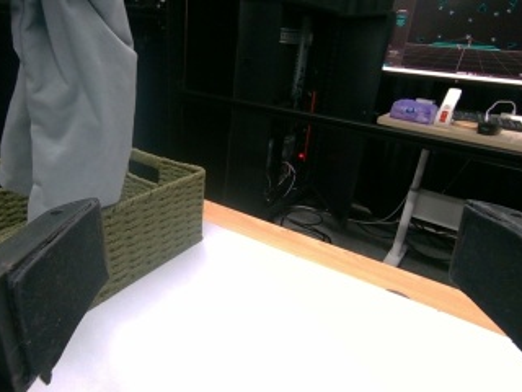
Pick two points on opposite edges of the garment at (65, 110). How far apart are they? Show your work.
Real size ≈ 11.3 cm
Edges: (10, 106), (132, 115)
Size in pixels = √((132 − 10)² + (115 − 106)²) = 122 px
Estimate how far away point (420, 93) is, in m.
1.830
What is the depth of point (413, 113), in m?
1.236
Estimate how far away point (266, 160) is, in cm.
187.9
